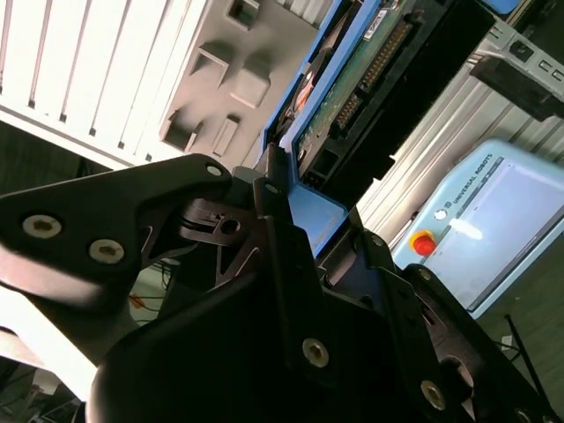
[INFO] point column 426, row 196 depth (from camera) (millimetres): 527
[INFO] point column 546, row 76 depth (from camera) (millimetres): 276
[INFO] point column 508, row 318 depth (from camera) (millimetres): 1849
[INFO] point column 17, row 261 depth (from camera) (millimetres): 61
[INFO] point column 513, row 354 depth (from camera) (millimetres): 1813
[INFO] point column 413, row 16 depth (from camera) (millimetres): 108
